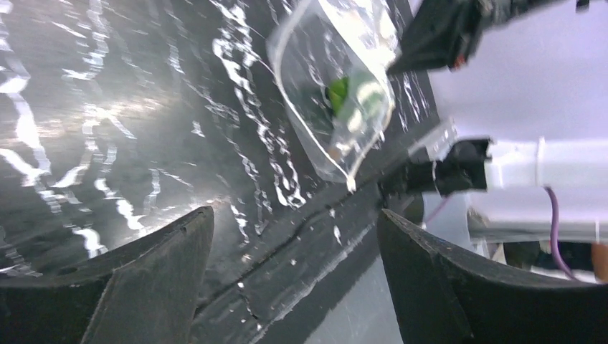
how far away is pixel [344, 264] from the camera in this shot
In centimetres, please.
45.1 centimeters
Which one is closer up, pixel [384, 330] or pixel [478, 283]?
pixel [478, 283]
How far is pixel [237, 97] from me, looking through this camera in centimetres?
34.9 centimeters
